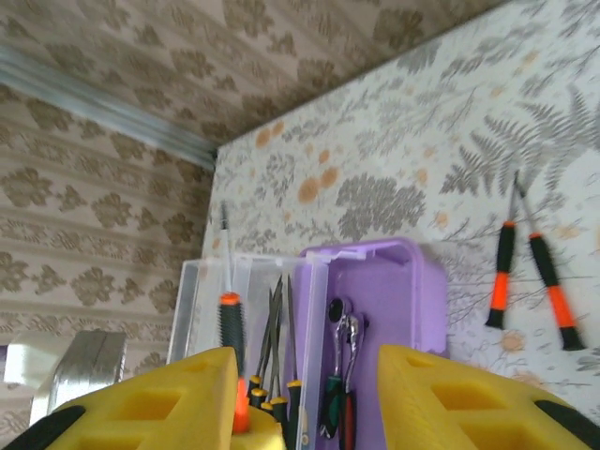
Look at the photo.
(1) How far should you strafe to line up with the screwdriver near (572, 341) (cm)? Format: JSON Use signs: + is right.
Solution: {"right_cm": 20.3}
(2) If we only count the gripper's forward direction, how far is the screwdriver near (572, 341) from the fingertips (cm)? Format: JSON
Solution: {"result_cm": 13.8}
